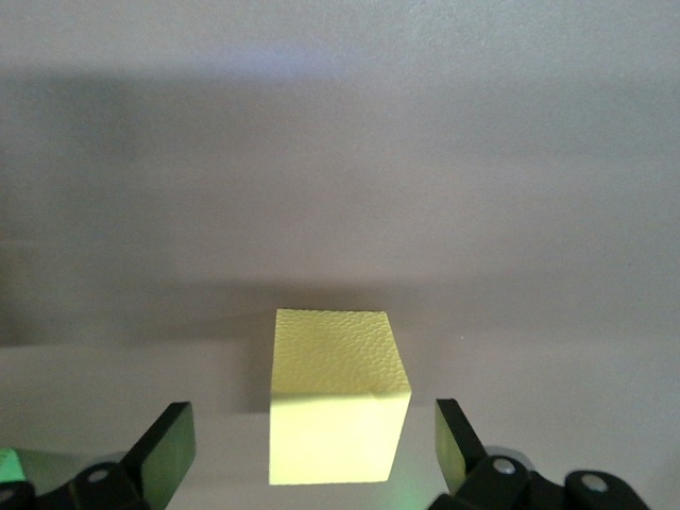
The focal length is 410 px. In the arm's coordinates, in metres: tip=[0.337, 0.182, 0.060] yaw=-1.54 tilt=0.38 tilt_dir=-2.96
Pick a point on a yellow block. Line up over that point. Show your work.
Yellow block: pixel (341, 390)
Going straight down, the gripper lands at: (314, 382)
Offset right in the image ≈ 0.011 m
Offset up in the image ≈ -0.001 m
Image right, in the arm's axes = (cos(yaw), sin(yaw)) = (cos(-1.54), sin(-1.54)) = (0.031, -1.000)
Image up, in the arm's axes = (-sin(yaw), cos(yaw)) = (1.000, 0.031)
Move = offset right * image right + offset up * image up = 0.011 * (0.031, -1.000) + (-0.001) * (1.000, 0.031) = (-0.001, -0.011) m
Goal = tip + move = (0.337, 0.182) + (-0.001, -0.011) = (0.336, 0.171) m
Distance to move = sqrt((-0.001)^2 + (-0.011)^2) = 0.011 m
Lined up to begin with (within 0.02 m)? 0.011 < 0.02, so yes
